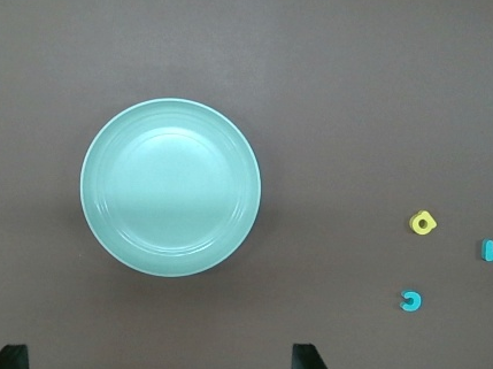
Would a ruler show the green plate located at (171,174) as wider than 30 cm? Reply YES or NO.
NO.
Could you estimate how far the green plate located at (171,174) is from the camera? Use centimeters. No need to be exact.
51 cm.
